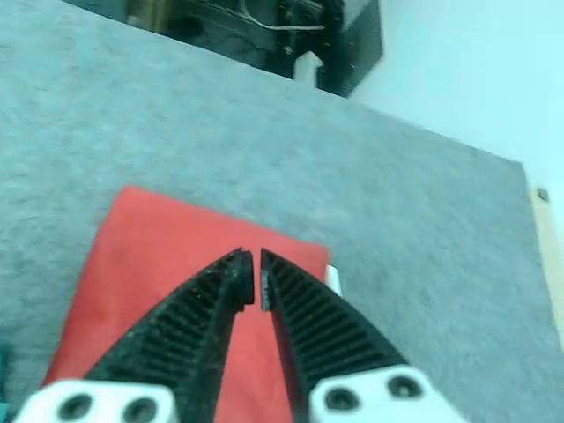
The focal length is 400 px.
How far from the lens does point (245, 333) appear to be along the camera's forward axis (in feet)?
0.86

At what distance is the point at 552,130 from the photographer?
55.7cm

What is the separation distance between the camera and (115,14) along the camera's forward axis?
3.091 feet

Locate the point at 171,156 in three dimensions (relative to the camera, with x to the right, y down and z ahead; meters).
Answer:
(-0.091, -0.043, 0.343)

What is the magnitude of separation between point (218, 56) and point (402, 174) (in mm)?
228

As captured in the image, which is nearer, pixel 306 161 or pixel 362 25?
pixel 306 161

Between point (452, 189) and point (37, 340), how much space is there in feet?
1.36

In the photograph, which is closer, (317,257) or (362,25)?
(317,257)

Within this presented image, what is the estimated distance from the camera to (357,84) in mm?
1101

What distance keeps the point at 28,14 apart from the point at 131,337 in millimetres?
369

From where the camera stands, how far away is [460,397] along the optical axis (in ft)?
1.16

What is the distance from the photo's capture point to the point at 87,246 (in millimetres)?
292

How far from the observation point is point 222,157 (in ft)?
1.18

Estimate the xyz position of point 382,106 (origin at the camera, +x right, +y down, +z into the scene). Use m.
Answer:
(0.252, -0.241, 0.964)

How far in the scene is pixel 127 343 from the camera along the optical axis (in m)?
0.09

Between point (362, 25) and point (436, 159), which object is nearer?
point (436, 159)

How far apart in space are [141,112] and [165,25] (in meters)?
0.93
